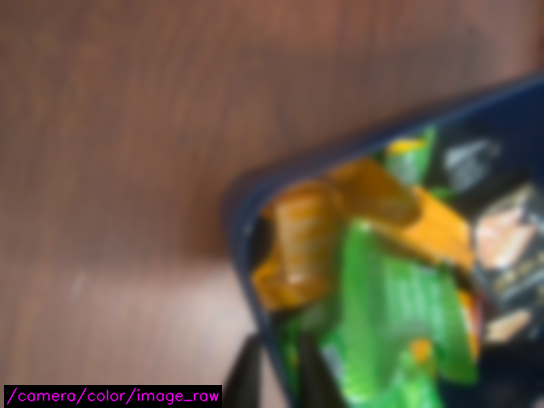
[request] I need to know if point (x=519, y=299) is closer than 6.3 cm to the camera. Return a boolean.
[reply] false
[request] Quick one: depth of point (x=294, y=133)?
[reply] about 12.6 cm
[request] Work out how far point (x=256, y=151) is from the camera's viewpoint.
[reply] about 12.2 cm
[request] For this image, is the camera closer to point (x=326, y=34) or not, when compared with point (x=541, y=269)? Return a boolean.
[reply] true
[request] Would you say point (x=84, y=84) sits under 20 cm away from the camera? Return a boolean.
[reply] true
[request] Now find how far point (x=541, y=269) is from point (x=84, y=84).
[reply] about 28.0 cm
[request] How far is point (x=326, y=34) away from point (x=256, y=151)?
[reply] about 7.0 cm
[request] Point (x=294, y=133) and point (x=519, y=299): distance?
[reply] about 18.0 cm
